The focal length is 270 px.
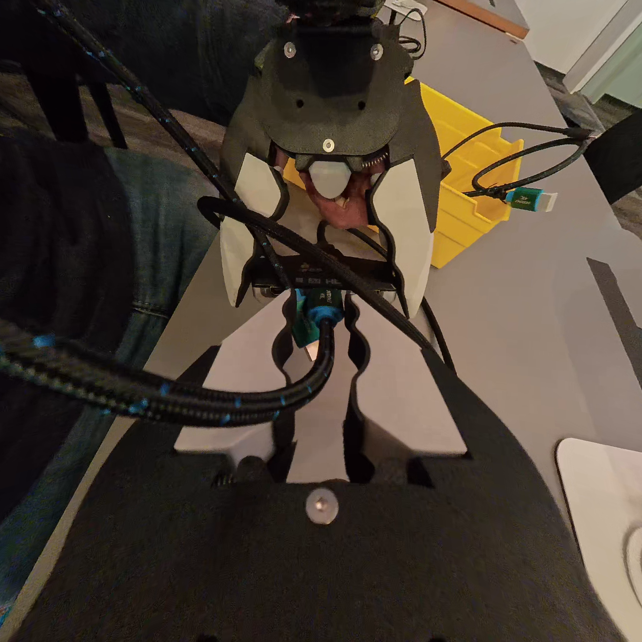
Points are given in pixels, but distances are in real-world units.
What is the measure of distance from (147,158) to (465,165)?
0.45 m

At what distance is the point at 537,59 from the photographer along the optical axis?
3.53 m

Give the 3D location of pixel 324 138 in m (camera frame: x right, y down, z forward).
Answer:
(0.002, -0.093, 0.137)

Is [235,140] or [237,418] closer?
[237,418]

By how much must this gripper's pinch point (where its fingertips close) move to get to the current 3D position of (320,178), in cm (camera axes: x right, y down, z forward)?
(-0.1, -7.5, 1.7)

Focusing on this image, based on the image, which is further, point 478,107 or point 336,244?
point 478,107

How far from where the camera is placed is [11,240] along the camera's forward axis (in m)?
0.20

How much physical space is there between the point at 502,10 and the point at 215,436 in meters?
1.99

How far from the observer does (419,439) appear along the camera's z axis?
6.5 cm

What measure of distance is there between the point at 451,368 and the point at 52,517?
370 mm

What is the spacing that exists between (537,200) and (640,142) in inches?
41.19

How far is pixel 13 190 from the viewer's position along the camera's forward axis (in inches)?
8.30

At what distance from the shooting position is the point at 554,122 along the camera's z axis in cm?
79.1

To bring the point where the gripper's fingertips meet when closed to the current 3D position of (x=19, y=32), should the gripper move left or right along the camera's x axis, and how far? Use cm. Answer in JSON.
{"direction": "left", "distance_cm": 24.9}

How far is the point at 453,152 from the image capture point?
41.4 cm

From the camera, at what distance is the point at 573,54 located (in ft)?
11.29

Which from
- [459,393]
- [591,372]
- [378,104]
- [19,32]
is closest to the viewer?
[459,393]

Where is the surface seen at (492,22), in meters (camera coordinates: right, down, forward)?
(0.739, -1.286, 1.161)

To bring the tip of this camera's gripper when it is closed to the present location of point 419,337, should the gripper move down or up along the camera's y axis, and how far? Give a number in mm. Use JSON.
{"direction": "down", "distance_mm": 24}

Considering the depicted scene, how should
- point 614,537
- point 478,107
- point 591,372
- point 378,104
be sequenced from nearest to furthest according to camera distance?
1. point 378,104
2. point 614,537
3. point 591,372
4. point 478,107

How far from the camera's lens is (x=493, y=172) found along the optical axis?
38.1 centimetres

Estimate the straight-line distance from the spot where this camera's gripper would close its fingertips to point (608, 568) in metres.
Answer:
0.35

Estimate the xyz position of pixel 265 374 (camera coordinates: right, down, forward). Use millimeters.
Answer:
(-17, 16, 83)

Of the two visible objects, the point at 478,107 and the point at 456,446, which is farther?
the point at 478,107

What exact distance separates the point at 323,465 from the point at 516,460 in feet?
0.62

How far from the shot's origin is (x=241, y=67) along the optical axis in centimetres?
20.6

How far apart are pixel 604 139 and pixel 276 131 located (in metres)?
1.45
